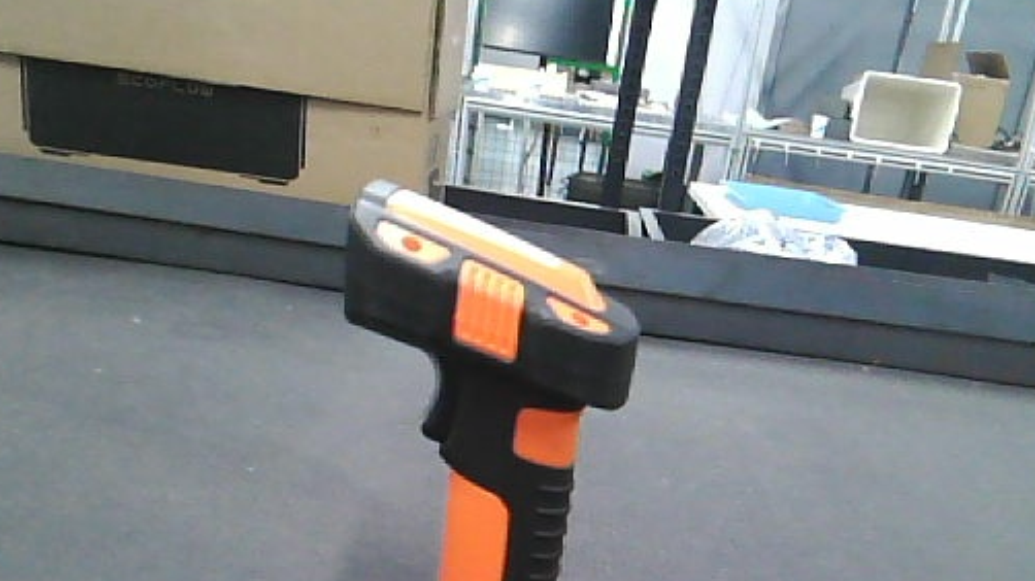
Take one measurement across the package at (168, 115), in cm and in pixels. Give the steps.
True span ~ 8.5 cm
Edge pixels: (160, 175), (174, 79)
Apparent span = sqrt((174 - 160)**2 + (175 - 79)**2) = 97 px
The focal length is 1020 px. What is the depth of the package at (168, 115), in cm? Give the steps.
Depth = focal length * true span / apparent span = 1020 * 8.5 / 97 = 89.4 cm
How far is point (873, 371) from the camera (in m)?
0.905
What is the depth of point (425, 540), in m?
0.509
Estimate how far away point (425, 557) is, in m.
0.493
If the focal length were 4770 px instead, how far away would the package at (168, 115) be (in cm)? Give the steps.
Depth = focal length * true span / apparent span = 4770 * 8.5 / 97 = 418.0 cm
